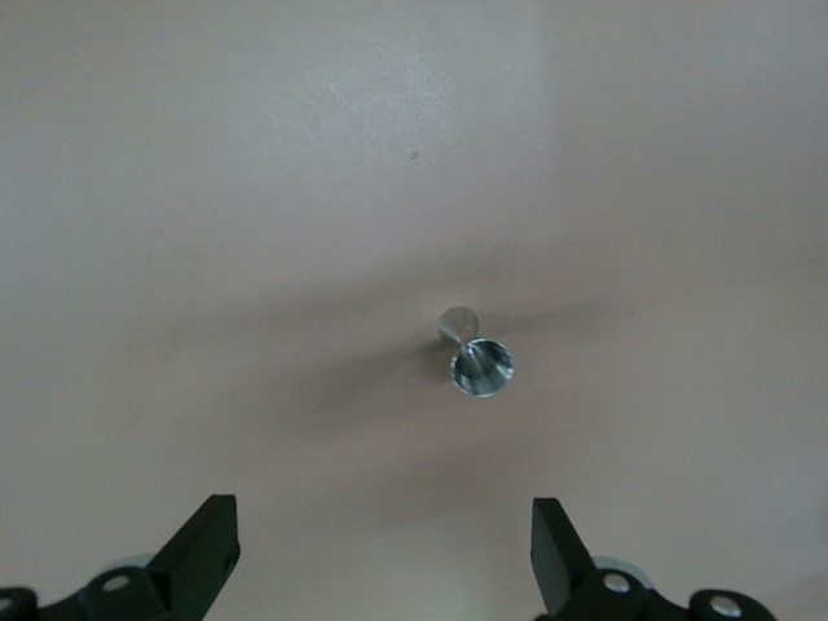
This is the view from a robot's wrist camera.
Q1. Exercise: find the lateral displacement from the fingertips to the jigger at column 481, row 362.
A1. 2.4in to the right.

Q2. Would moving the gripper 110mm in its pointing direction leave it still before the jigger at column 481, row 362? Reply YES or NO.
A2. YES.

